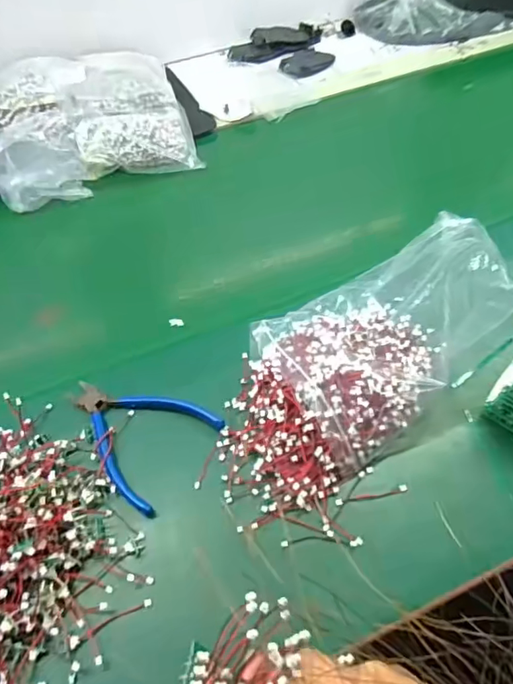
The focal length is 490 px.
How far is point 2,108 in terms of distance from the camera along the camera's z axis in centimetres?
77.4

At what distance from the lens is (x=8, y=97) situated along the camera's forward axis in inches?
30.81

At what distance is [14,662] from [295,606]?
197 mm

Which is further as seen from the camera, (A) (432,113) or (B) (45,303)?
(B) (45,303)

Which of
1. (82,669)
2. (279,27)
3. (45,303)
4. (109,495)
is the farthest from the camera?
(45,303)

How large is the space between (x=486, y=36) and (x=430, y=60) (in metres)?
0.127

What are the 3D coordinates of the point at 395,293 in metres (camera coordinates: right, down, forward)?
(0.121, -0.042, 0.430)

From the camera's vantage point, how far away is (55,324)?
121.0 centimetres

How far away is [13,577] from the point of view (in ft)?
1.145

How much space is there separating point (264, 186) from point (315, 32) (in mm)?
339

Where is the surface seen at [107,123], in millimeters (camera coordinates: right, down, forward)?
(-215, -314, 701)

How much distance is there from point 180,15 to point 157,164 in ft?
1.477

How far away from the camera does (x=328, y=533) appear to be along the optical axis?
0.380 metres

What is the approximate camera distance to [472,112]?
3.033 ft

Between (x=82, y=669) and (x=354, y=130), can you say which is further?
(x=354, y=130)

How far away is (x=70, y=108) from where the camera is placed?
73.0cm

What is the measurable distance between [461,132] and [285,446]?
819mm

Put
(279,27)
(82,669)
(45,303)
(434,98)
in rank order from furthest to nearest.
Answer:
1. (45,303)
2. (279,27)
3. (434,98)
4. (82,669)

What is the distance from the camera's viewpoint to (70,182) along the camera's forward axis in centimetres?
68.5

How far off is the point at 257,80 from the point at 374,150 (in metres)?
0.266

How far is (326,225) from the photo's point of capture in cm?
105.3

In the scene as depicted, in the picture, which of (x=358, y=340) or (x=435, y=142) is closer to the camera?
(x=358, y=340)

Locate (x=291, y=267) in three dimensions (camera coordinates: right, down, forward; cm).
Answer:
(7.9, -16.8, 111.2)
